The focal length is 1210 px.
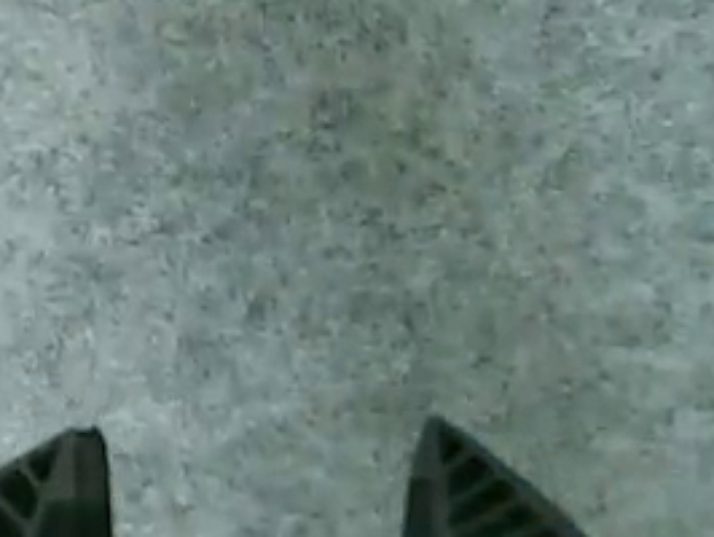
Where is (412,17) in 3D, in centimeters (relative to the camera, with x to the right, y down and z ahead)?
(1.1, -4.9, 24.2)

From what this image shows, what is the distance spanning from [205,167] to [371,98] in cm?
3.5

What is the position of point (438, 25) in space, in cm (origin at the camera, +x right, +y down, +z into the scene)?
(1.6, -4.8, 24.2)

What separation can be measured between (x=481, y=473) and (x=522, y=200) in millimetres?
120

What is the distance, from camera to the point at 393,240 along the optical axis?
23.5 centimetres

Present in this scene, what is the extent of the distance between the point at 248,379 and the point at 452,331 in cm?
4.0

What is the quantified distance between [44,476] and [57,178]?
12.9cm

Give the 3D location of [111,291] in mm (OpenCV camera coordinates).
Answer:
(-48, 5, 234)

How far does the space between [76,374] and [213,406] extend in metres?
0.028

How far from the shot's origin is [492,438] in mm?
231

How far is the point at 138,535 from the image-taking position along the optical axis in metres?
0.227

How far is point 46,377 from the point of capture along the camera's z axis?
23.1 cm

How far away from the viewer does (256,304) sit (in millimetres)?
233

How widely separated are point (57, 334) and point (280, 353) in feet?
0.144

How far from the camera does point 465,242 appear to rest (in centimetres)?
23.6

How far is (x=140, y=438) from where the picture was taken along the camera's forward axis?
0.754ft

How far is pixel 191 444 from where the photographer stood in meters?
0.230

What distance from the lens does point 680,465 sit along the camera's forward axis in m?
0.230
